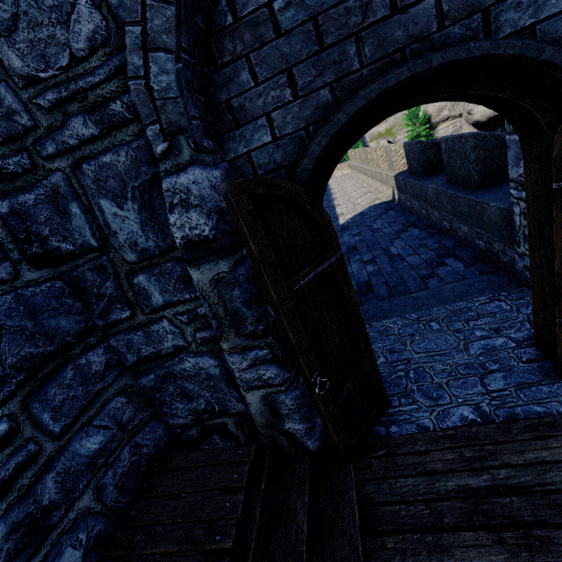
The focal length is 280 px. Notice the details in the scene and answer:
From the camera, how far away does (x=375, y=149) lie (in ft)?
43.6

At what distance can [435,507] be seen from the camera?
6.83 feet

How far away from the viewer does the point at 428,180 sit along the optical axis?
286 inches

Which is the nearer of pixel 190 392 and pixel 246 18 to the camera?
pixel 246 18

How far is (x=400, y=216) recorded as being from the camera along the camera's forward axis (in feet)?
29.4

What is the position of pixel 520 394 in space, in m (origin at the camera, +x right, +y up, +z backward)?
(2.22, -1.05, -2.60)

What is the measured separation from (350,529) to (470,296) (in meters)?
3.43

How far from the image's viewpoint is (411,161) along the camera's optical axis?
8.41 m

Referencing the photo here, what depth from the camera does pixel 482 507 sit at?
1987mm

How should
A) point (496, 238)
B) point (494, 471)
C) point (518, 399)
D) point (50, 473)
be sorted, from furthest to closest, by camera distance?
point (496, 238) → point (518, 399) → point (494, 471) → point (50, 473)

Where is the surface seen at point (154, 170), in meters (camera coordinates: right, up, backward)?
(-0.87, 0.76, -1.94)

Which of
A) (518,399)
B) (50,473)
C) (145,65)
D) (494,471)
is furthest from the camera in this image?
(518,399)

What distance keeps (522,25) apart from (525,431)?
290cm

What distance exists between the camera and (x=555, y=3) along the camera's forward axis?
5.37 feet

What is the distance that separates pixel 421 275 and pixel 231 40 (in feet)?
15.5

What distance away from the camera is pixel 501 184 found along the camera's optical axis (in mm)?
4863

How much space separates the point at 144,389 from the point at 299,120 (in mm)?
2702

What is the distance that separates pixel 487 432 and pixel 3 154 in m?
4.33

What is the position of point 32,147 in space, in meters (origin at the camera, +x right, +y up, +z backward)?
(-1.75, 0.94, -1.98)

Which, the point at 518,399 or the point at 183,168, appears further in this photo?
the point at 518,399

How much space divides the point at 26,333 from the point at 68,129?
4.78 feet

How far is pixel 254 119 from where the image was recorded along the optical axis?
208 centimetres

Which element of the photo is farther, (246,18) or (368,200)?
(368,200)
